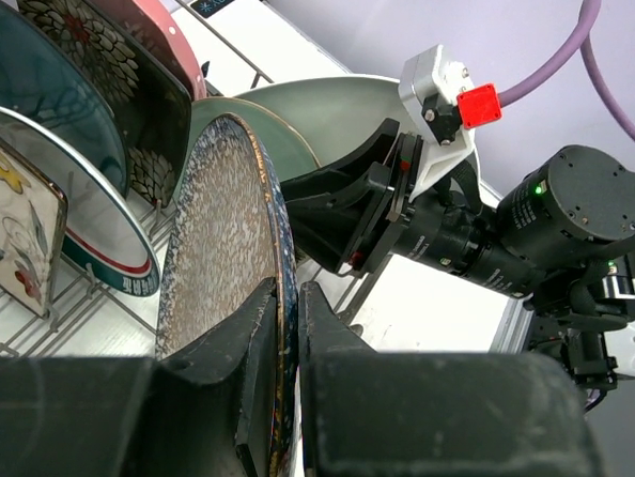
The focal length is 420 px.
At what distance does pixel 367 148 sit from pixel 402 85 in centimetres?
6.4

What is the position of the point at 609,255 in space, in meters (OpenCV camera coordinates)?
(0.175, 0.010, 0.254)

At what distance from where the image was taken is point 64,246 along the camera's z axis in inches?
16.61

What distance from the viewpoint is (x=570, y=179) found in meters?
0.228

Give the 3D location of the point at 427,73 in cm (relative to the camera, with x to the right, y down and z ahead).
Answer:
(5.9, -8.8, 22.6)

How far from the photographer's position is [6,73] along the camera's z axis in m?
0.357

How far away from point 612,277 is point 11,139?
46.3 cm

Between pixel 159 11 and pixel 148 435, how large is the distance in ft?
1.318

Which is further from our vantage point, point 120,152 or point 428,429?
point 120,152

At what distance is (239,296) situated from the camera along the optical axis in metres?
0.190

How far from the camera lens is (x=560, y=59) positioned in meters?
0.208

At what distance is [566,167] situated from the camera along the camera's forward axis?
0.758 ft

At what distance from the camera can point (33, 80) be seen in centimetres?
35.1

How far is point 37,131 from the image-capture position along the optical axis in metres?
0.279

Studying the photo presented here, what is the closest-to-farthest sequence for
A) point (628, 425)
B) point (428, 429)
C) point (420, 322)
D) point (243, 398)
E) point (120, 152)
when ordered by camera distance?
point (428, 429), point (243, 398), point (120, 152), point (420, 322), point (628, 425)

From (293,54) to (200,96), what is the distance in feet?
1.172

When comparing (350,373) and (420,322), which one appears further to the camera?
(420,322)

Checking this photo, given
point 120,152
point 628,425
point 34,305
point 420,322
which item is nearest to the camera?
point 120,152

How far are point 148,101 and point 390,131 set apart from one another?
0.758 feet

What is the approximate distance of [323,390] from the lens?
0.033 metres

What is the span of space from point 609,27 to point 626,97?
4.23 inches

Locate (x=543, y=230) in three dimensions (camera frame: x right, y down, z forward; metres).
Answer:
(0.127, -0.005, 0.238)

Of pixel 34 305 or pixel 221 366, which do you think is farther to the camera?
pixel 34 305
